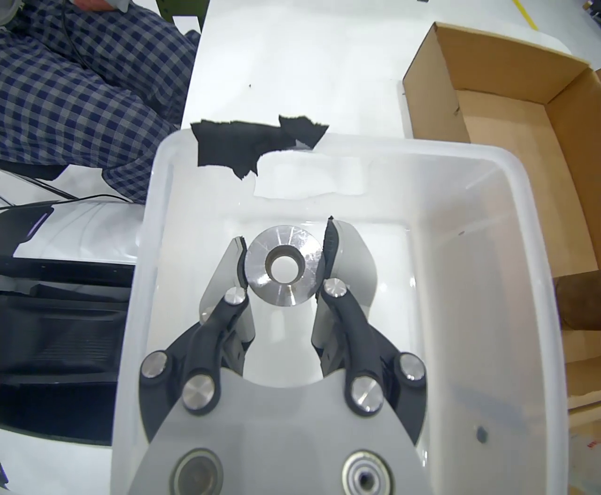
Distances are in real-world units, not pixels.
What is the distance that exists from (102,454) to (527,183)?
0.654 m

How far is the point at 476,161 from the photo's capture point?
0.118 m

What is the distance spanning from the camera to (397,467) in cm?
4.4

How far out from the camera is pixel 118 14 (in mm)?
315

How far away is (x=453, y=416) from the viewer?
5.55 inches

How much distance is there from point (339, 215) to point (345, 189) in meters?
0.046

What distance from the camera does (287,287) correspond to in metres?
0.102

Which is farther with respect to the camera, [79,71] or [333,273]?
[79,71]

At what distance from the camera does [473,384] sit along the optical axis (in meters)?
0.131

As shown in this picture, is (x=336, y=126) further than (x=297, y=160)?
Yes

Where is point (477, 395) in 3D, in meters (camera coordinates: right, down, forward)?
(0.115, 0.097, 0.127)

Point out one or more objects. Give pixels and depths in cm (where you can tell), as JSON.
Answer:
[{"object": "metal ring", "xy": [262, 281]}, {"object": "plastic bin", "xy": [470, 211], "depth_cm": 14.1}]

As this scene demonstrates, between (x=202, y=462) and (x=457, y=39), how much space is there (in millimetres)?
342

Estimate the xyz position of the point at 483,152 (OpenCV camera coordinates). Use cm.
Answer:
(10.6, -4.8, 11.5)

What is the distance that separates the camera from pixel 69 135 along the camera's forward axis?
305 mm

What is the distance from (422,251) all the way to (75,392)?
26.05 inches

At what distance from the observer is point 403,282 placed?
7.65 inches

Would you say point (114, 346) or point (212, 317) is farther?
point (114, 346)
